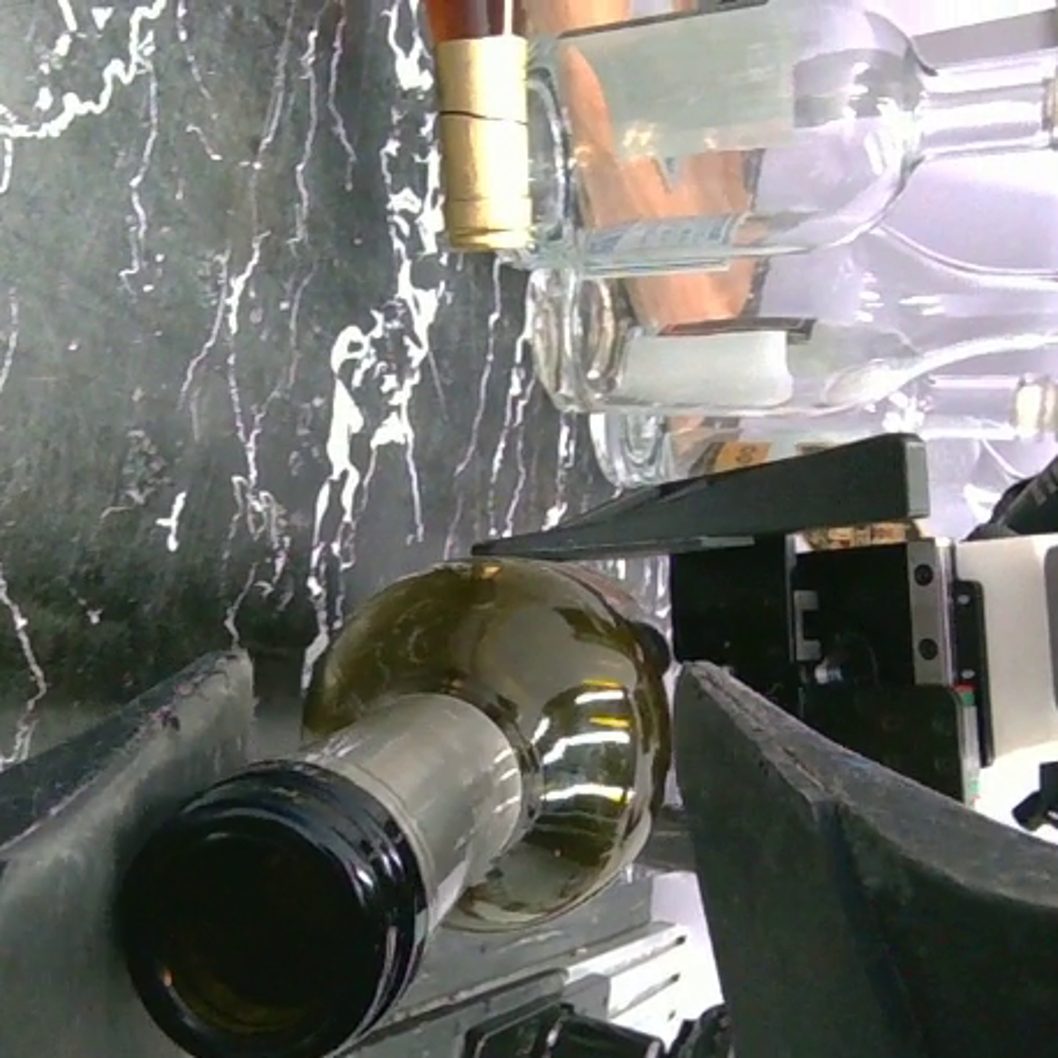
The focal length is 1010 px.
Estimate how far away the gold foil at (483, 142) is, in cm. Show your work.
Actual span ~ 2.8 cm
Endpoints: (437, 144), (525, 141)
Span in the image = sqrt((525 - 437)**2 + (144 - 141)**2) = 88 px
Depth = focal length * actual span / span in the image = 1010 * 2.8 / 88 = 32.1 cm
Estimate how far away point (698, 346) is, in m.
0.506
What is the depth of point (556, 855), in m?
0.174
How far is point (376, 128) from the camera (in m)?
0.343
